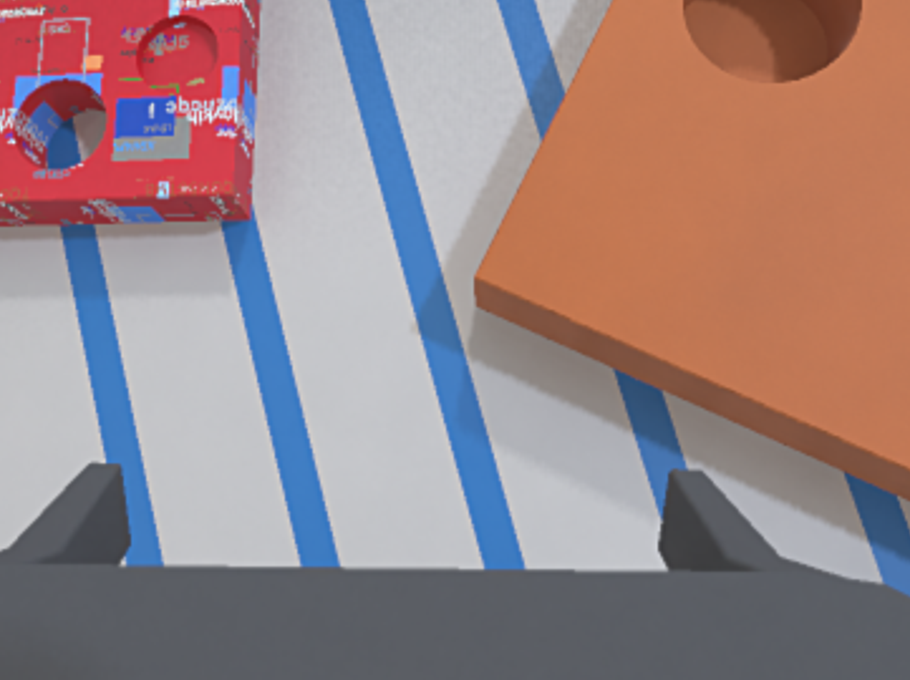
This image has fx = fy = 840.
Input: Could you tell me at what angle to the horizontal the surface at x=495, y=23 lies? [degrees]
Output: 0
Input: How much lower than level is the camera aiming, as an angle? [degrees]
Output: 76
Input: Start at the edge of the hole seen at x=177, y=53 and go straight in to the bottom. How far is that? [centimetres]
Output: 0.4
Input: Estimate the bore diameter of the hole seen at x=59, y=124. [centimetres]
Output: 2.8
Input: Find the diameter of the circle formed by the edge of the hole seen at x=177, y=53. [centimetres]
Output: 2.4
